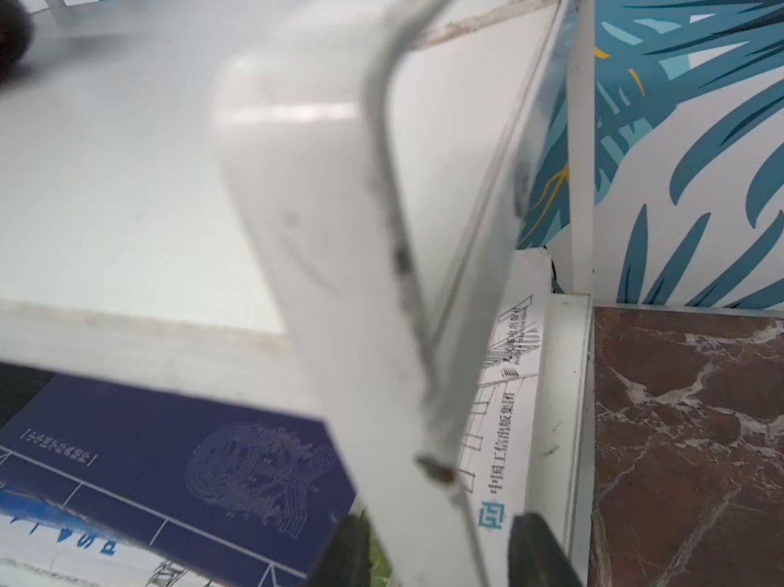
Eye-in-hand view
### How far off are the gripper fingertips from the blue book at (221,483)? Give it in millimeters. Format: JSON
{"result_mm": 143}

